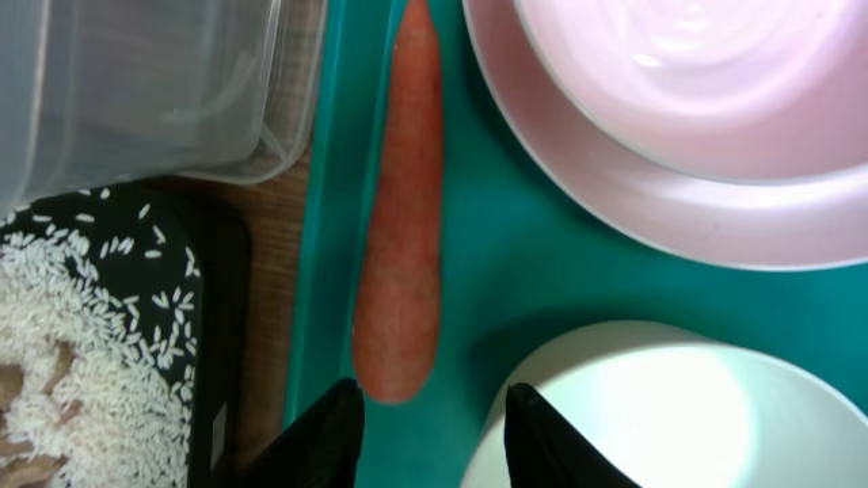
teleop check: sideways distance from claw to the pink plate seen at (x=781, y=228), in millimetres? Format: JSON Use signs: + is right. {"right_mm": 106}
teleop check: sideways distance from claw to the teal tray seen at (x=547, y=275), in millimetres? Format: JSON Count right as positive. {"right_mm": 40}
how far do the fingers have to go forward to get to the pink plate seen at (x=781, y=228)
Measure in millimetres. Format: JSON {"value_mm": 51}
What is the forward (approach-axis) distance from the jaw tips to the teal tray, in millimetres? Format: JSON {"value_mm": 65}
